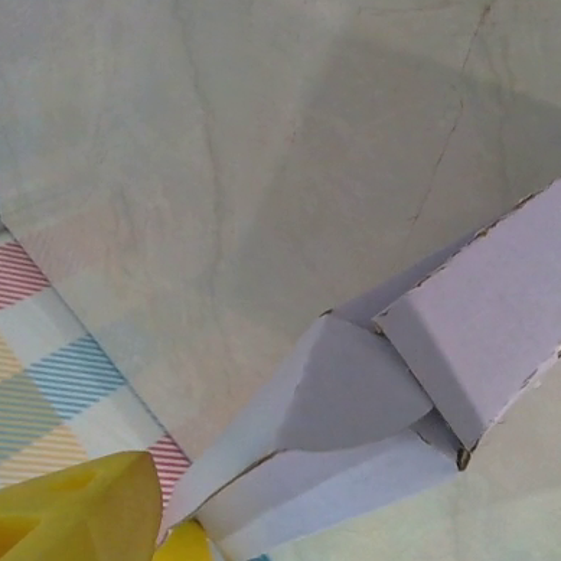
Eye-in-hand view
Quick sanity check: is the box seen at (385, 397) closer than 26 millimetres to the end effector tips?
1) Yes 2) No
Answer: 1)
